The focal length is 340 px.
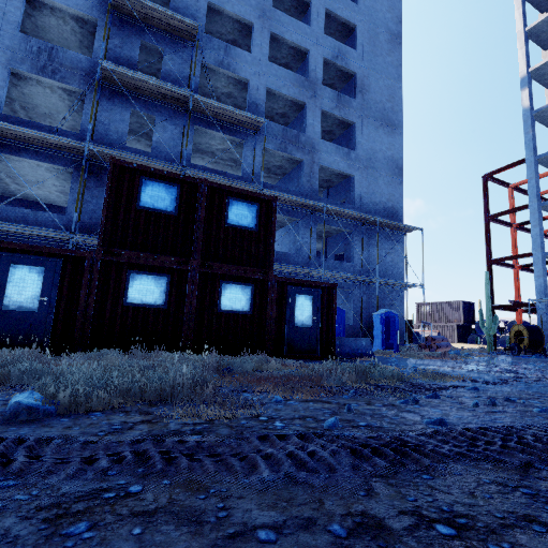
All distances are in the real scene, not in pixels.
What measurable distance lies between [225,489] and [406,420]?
2.31 m

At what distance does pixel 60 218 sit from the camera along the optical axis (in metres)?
15.9

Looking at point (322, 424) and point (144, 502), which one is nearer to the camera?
point (144, 502)

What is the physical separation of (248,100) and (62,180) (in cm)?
1120

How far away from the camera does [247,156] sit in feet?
66.0

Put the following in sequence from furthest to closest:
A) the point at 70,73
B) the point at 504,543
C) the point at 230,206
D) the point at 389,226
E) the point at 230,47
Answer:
the point at 389,226
the point at 230,47
the point at 70,73
the point at 230,206
the point at 504,543

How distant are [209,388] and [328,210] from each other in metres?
18.0

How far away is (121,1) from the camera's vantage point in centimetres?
1720

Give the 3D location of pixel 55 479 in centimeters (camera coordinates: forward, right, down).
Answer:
(193, -117, 111)

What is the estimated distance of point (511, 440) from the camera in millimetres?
2591

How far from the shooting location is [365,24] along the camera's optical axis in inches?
1012

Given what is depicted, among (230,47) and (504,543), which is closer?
(504,543)

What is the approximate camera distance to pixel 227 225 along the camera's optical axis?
1053 cm

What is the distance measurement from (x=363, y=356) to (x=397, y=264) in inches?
530

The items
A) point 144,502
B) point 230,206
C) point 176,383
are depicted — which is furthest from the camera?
point 230,206

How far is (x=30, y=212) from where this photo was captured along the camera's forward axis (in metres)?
15.4

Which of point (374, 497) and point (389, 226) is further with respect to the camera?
point (389, 226)

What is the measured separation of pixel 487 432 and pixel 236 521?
2323 millimetres

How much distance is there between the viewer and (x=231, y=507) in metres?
1.66

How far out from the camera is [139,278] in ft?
30.6

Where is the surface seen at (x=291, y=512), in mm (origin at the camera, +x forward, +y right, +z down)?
(1630, 88, 1130)

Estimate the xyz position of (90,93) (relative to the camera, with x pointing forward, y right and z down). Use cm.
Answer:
(1704, -871, -865)

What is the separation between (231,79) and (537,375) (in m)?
21.9
